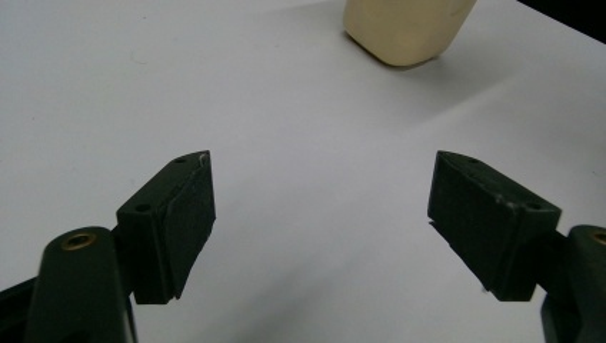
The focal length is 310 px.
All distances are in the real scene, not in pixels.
(1) Next, the distance between the spot at (402, 117) and the spot at (325, 145).
Solution: 7.1 centimetres.
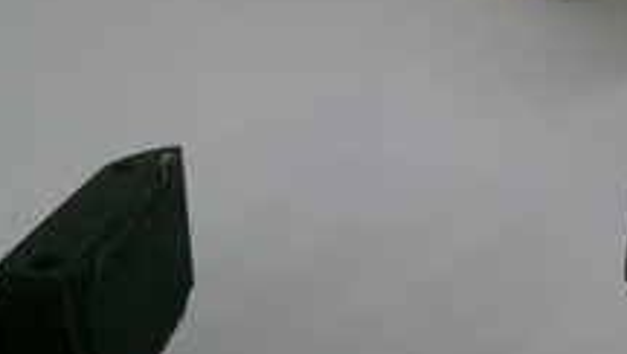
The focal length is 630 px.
(2) Next, the distance between the spot at (312, 172) and the spot at (56, 306).
Solution: 12.2 centimetres.
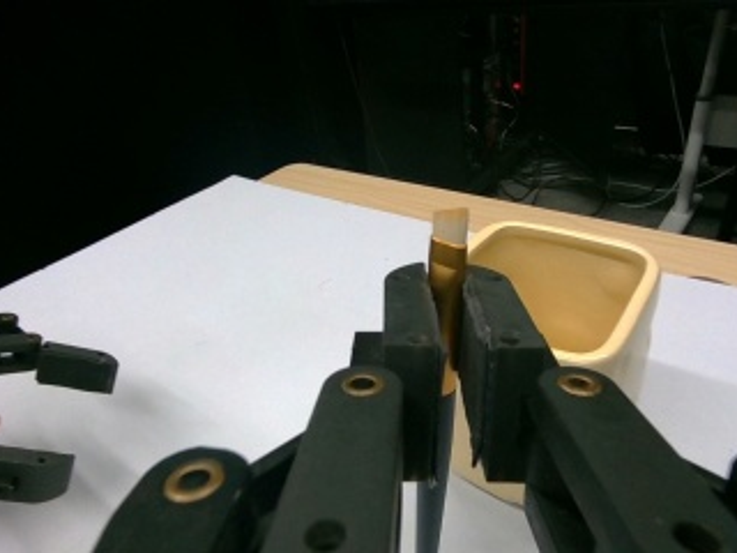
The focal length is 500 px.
(3) Next, the distance between the spot at (461, 180) and the spot at (12, 289).
Solution: 141.3 centimetres.
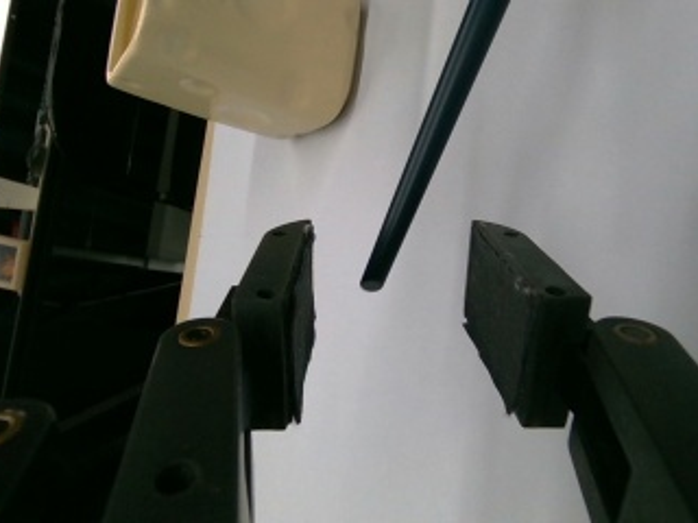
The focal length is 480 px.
(4) Next, the distance between the spot at (576, 338) and the spot at (129, 327).
Solution: 194.5 centimetres.
